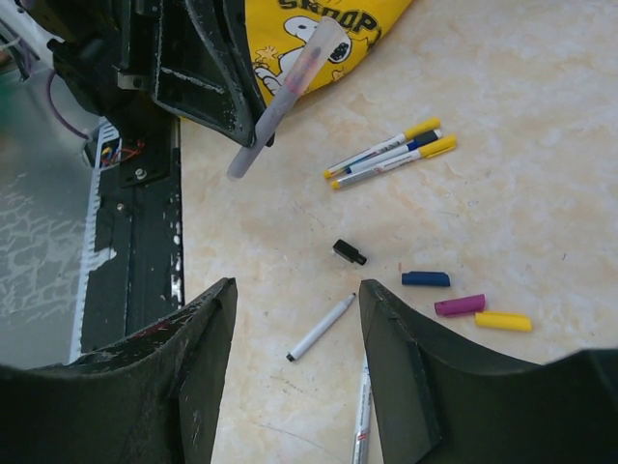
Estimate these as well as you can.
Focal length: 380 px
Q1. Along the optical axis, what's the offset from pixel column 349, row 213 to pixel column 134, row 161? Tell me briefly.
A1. 10.3 cm behind.

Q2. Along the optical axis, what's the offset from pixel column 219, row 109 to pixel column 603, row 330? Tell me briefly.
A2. 6.2 cm behind.

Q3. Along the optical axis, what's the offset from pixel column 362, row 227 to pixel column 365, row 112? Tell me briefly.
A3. 7.2 cm behind.

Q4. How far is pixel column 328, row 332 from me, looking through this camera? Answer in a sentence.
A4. It's roughly 34.7 cm from the lens.

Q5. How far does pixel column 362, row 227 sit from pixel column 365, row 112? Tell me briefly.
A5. approx 15.9 cm

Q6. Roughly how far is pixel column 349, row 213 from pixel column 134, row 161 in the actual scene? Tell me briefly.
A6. Around 30.3 cm, point to point.

